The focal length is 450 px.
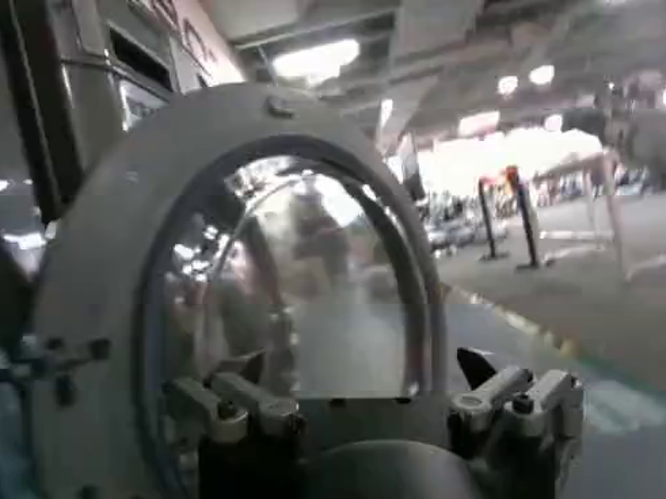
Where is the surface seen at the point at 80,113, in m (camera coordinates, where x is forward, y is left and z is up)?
(0.422, 0.235, 0.127)

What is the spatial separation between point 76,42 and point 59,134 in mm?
109

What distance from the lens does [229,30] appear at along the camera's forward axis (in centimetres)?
534.2

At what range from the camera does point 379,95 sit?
697.4 cm

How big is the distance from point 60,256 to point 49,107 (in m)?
0.17

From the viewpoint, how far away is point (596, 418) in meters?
1.18

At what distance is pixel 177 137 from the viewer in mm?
365

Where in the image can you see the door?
(99,273)

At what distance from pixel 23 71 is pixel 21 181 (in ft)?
0.32

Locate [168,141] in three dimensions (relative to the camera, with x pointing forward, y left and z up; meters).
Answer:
(0.360, 0.130, 0.086)

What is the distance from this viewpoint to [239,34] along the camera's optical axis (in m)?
5.44

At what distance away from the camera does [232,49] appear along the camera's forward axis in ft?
18.80

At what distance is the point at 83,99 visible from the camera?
1.409 ft

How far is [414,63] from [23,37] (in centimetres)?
710.7

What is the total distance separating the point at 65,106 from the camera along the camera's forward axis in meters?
0.41
